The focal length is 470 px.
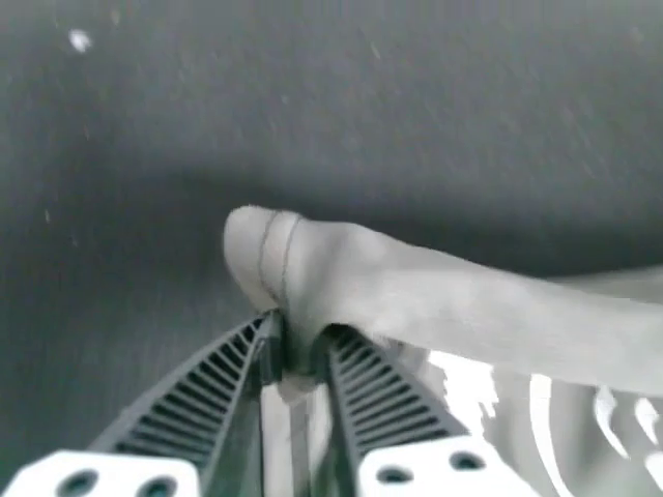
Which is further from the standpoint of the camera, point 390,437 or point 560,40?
point 560,40

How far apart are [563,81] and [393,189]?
68mm

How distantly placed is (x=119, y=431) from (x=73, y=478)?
0.012 m

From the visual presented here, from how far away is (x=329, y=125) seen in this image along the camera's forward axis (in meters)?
0.191

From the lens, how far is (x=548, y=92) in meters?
0.164

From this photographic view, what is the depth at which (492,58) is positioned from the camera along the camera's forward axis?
174 millimetres

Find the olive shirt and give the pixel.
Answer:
(312,269)

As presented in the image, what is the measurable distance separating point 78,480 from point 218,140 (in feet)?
0.532

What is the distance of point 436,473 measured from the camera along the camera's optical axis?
7.1cm

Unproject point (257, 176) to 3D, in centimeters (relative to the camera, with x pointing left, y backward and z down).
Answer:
(2.7, -20.0, -2.8)

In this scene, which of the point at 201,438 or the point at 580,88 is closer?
the point at 201,438

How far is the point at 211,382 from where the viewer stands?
9.5cm

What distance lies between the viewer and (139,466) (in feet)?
0.232

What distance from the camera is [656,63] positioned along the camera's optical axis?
151 millimetres

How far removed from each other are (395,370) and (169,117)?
17.5cm

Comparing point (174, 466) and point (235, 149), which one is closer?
point (174, 466)

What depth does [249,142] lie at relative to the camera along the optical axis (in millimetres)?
203

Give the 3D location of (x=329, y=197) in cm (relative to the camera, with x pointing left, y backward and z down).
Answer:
(-0.4, -18.8, -1.8)
